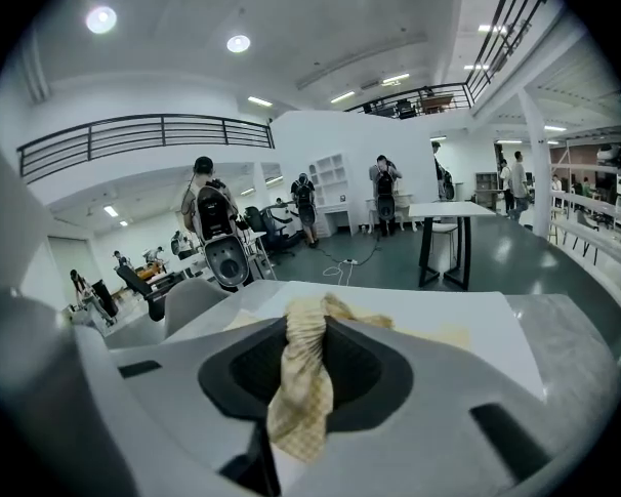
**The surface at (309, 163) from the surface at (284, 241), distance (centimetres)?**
Approximately 226.6 centimetres.

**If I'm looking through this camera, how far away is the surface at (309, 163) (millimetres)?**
3719 millimetres or so.

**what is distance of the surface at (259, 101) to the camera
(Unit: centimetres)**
Looks like 465.5 centimetres.

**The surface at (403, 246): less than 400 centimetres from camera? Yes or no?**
Yes.

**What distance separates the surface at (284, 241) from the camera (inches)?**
The depth is 117.9 inches.

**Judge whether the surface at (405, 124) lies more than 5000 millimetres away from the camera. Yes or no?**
No.

